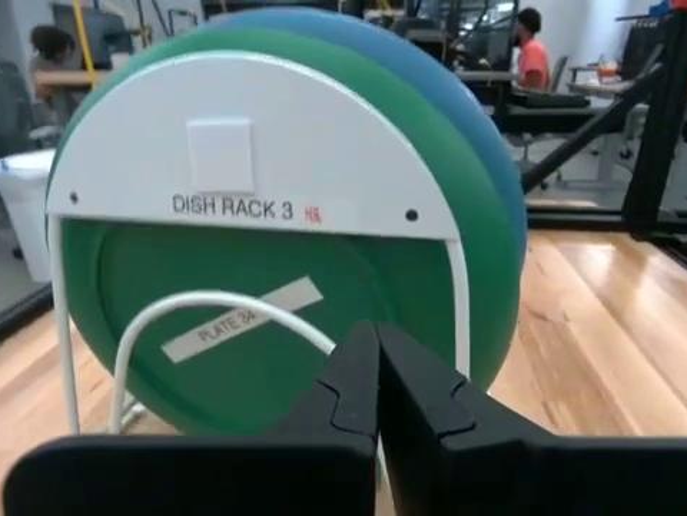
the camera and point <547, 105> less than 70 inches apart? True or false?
true
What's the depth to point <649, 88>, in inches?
Approximately 26.1 inches.
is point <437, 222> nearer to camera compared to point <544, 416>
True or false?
true
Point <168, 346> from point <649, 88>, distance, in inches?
That's roughly 29.1 inches.
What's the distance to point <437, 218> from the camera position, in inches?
I'd say 6.2 inches.
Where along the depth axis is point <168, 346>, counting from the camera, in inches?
8.8 inches from the camera.
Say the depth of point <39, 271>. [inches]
About 100.8 inches from the camera.
